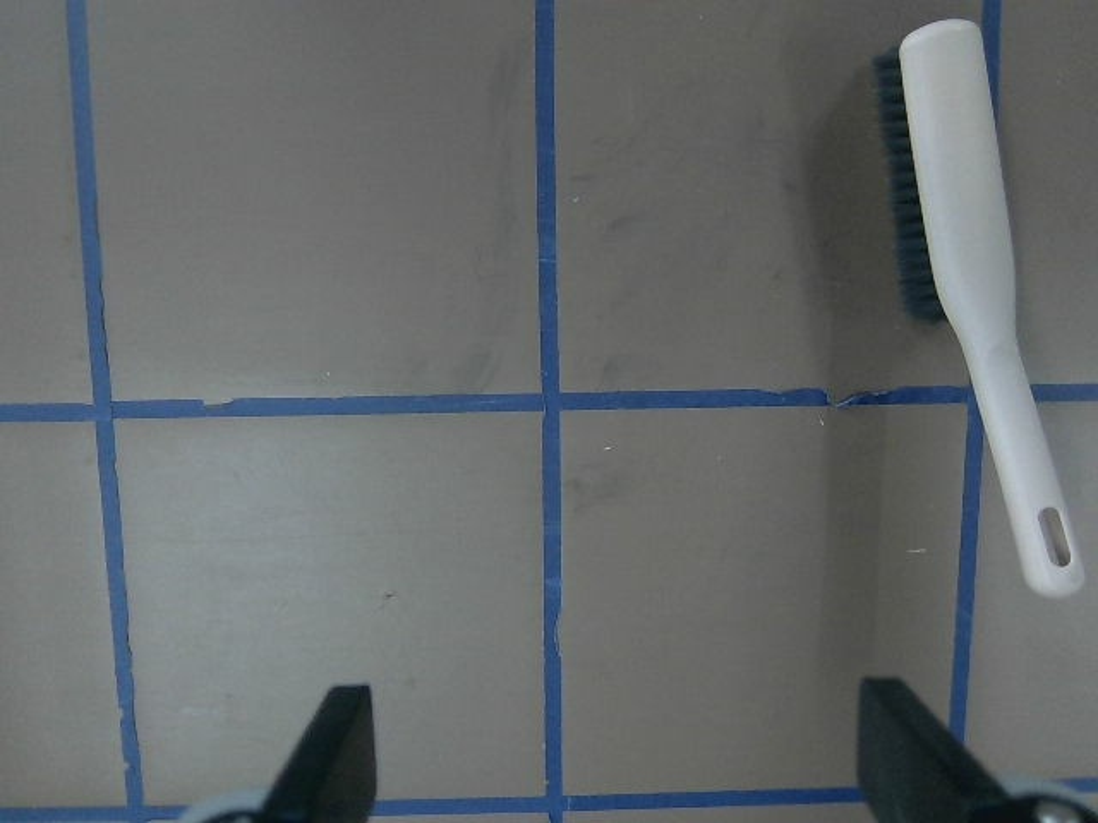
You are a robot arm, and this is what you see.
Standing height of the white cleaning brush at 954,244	90 mm.
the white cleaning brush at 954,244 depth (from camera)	380 mm.
